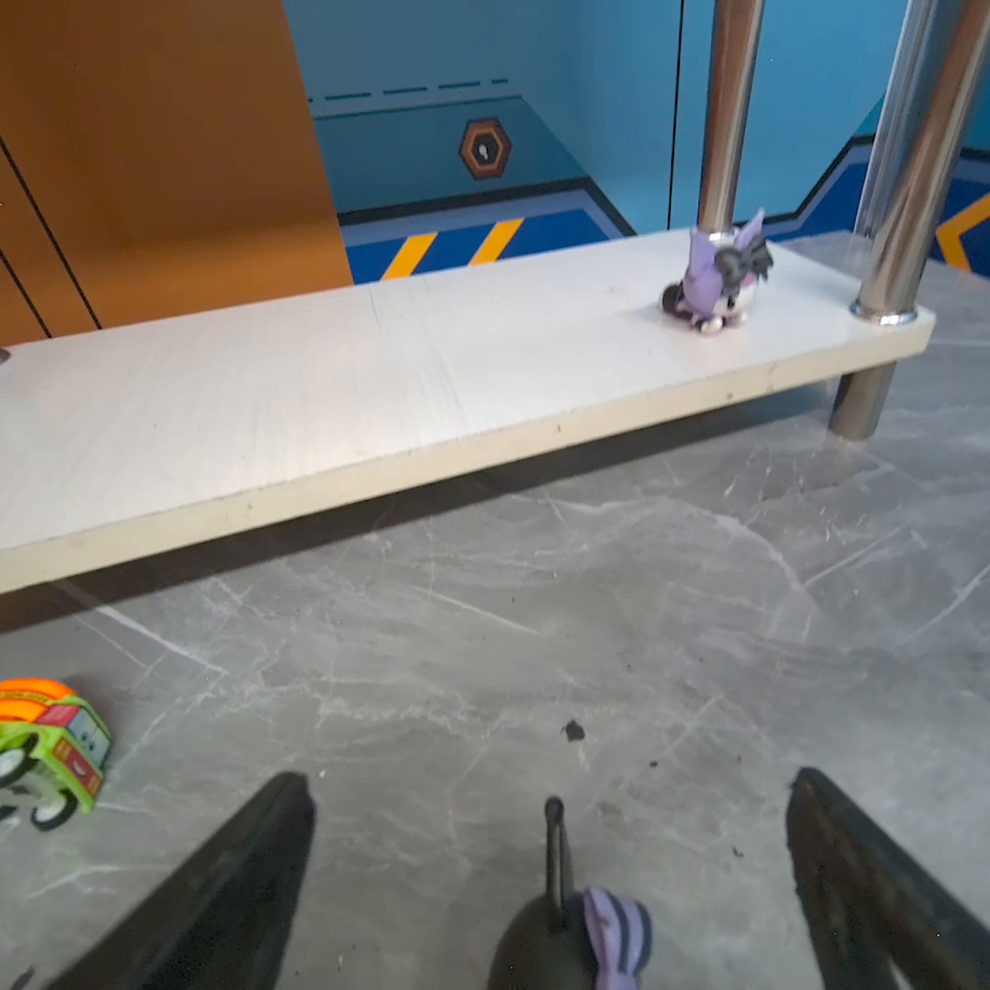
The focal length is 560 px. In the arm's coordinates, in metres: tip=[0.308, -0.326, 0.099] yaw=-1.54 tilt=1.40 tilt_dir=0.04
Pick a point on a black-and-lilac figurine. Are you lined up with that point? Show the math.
Black-and-lilac figurine: pixel (572, 935)
Going straight down, the gripper lands at: (546, 890)
Error right in the image ≈ 0.006 m
Error up in the image ≈ -0.006 m
Image right, in the arm's axes = (cos(yaw), sin(yaw)) = (cos(-1.54), sin(-1.54)) = (0.031, -1.000)
Image up, in the arm's axes = (-sin(yaw), cos(yaw)) = (1.000, 0.031)
Move = error right × image right + error up × image up = 0.006 × (0.031, -1.000) + (-0.006) × (1.000, 0.031) = (-0.006, -0.006) m
Target = tip + move = (0.308, -0.326) + (-0.006, -0.006) = (0.302, -0.332) m
Length of the move = √((-0.006)² + (-0.006)²) = 0.008 m
Lined up (within 0.02 m)? 0.008 < 0.02, so yes
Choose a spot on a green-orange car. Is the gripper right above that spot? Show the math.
Green-orange car: pixel (24, 745)
Going straight down, the gripper lands at: (546, 890)
Error right in the image ≈ -0.166 m
Error up in the image ≈ 0.053 m
Image right, in the arm's axes = (cos(yaw), sin(yaw)) = (cos(-1.54), sin(-1.54)) = (0.031, -1.000)
Image up, in the arm's axes = (-sin(yaw), cos(yaw)) = (1.000, 0.031)
Move = error right × image right + error up × image up = -0.166 × (0.031, -1.000) + 0.053 × (1.000, 0.031) = (0.048, 0.168) m
Target = tip + move = (0.308, -0.326) + (0.048, 0.168) = (0.356, -0.158) m
Length of the move = √(0.048² + 0.168²) = 0.175 m
Lined up (within 0.02 m)? 0.175 ≥ 0.02, so no
